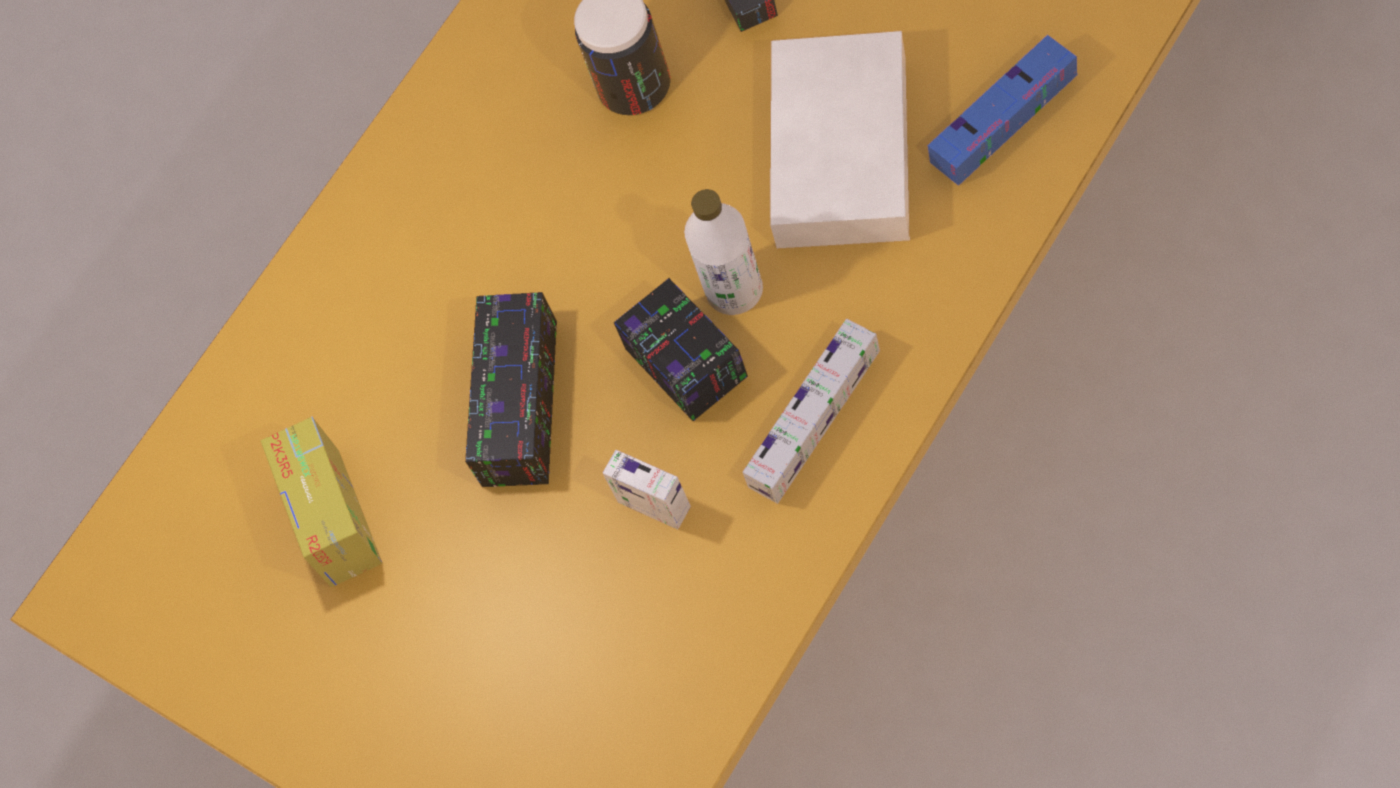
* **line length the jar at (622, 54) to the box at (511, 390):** 1.3 feet.
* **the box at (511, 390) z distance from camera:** 7.7 feet.
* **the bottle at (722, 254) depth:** 7.6 feet.
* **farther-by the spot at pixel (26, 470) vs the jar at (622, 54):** 2.5 feet.
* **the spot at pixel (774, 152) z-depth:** 8.0 feet.
